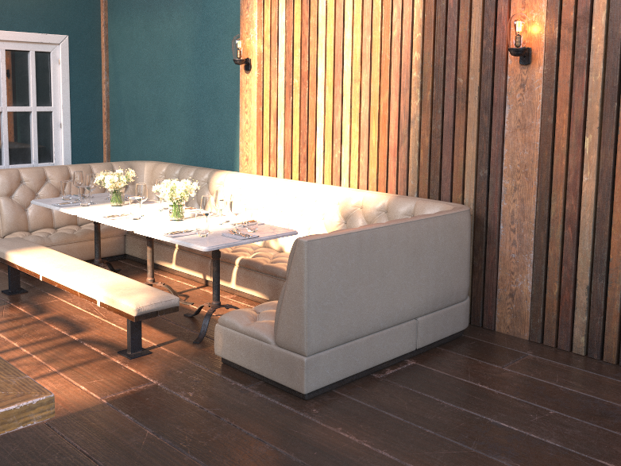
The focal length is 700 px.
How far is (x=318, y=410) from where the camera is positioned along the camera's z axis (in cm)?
363

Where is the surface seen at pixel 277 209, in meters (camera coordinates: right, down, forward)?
(-0.28, -0.19, 5.90)

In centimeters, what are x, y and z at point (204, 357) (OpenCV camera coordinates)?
(-64, 75, 430)

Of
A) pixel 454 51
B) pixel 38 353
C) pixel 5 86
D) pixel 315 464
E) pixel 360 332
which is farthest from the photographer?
pixel 5 86

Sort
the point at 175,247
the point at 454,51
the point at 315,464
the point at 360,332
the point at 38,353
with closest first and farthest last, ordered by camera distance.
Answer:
the point at 315,464
the point at 360,332
the point at 38,353
the point at 454,51
the point at 175,247

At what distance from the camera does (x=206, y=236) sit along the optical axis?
4.48 metres

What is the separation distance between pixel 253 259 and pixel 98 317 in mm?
1208

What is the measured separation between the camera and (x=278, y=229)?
4.78 metres

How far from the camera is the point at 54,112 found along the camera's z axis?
25.9ft

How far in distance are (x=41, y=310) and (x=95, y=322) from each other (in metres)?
0.54

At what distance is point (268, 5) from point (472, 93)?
2221 mm

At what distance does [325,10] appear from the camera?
18.2ft

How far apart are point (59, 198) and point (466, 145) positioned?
3.43m

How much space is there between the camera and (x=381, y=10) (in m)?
5.17

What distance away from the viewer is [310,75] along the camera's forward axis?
18.9ft

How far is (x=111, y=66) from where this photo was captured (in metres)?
8.12

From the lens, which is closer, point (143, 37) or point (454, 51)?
point (454, 51)

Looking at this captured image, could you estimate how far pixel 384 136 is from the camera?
5.30m

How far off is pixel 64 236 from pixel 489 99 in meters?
3.85

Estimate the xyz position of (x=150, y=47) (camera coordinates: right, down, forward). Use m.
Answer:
(-1.74, -2.02, 7.50)

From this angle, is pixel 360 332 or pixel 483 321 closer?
pixel 360 332

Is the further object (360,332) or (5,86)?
(5,86)

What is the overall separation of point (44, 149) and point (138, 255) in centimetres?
233
